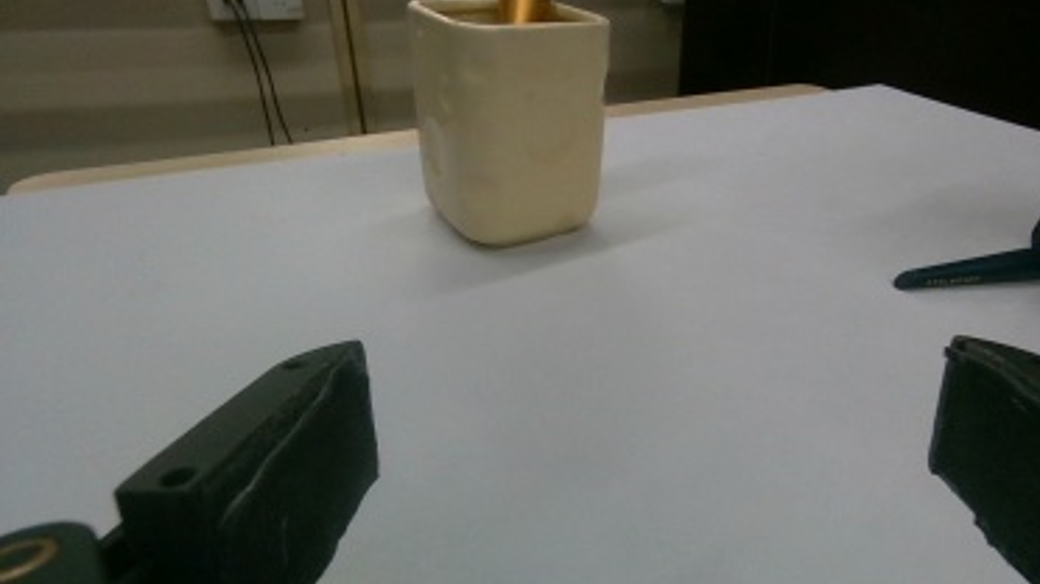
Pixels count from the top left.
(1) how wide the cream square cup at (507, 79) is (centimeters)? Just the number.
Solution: 9.4
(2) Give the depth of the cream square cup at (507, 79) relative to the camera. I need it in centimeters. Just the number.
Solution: 26.7
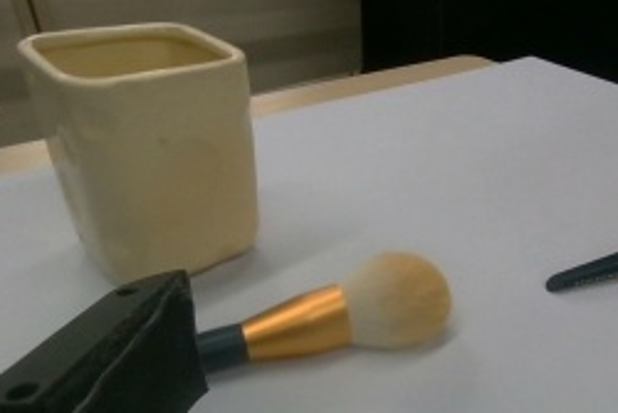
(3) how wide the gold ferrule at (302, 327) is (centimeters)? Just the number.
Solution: 2.4
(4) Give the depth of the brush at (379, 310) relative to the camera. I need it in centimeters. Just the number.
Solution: 23.5
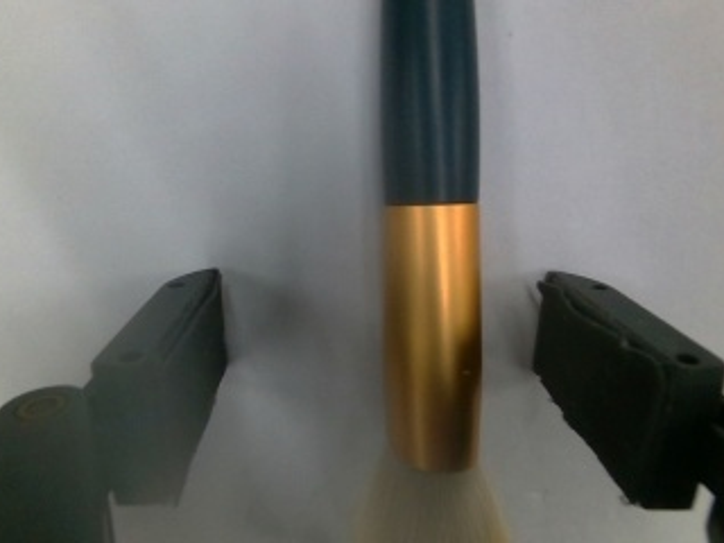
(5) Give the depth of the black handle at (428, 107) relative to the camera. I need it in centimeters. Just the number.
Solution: 7.1
